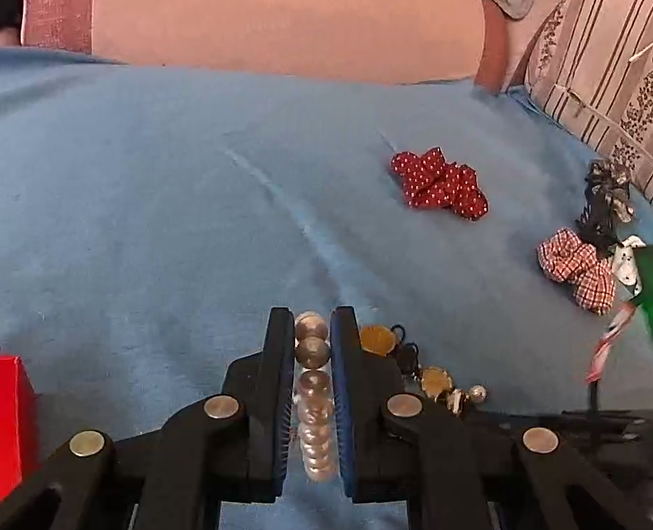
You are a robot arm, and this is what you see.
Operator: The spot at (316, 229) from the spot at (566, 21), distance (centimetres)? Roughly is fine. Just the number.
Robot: 67
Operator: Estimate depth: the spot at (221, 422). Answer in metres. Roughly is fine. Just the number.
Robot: 0.08
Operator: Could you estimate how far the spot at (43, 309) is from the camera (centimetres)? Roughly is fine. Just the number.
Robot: 21
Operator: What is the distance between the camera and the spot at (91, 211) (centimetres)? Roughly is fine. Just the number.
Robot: 27
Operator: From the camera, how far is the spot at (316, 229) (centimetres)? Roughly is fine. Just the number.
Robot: 34
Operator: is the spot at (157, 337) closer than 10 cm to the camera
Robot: No
